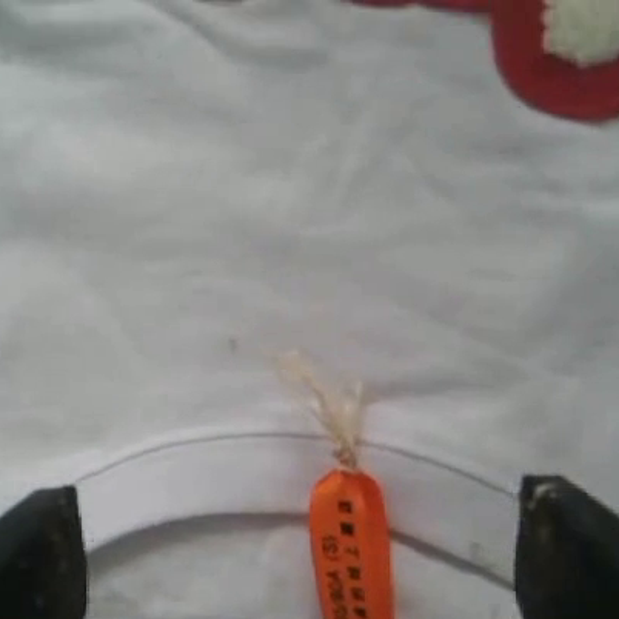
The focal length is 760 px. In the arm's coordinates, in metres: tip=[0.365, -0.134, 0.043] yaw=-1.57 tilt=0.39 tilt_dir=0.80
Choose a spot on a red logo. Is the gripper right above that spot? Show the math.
Red logo: at (593, 54)
Where the gripper would land: (364, 453)
Gap right in the image ≈ 0.046 m
Gap up in the image ≈ 0.086 m
Image right, in the arm's axes = (cos(yaw), sin(yaw)) = (cos(-1.57), sin(-1.57)) = (0.001, -1.000)
Image up, in the arm's axes = (-sin(yaw), cos(yaw)) = (1.000, 0.001)
Move = gap right * image right + gap up * image up = 0.046 * (0.001, -1.000) + 0.086 * (1.000, 0.001) = (0.086, -0.046) m
New position = tip + move = (0.365, -0.134) + (0.086, -0.046) = (0.451, -0.180) m
Length of the move = sqrt(0.086^2 + (-0.046)^2) = 0.098 m
Lined up (within 0.02 m)? 0.098 >= 0.02, so no
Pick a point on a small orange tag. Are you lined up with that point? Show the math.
Small orange tag: at (353, 567)
Where the gripper would land: (364, 453)
Gap right in the image ≈ -0.001 m
Gap up in the image ≈ -0.024 m
Image right, in the arm's axes = (cos(yaw), sin(yaw)) = (cos(-1.57), sin(-1.57)) = (0.001, -1.000)
Image up, in the arm's axes = (-sin(yaw), cos(yaw)) = (1.000, 0.001)
Move = gap right * image right + gap up * image up = -0.001 * (0.001, -1.000) + (-0.024) * (1.000, 0.001) = (-0.024, 0.001) m
New position = tip + move = (0.365, -0.134) + (-0.024, 0.001) = (0.341, -0.133) m
Length of the move = sqrt((-0.024)^2 + 0.001^2) = 0.024 m
Lined up (within 0.02 m)? 0.024 >= 0.02, so no
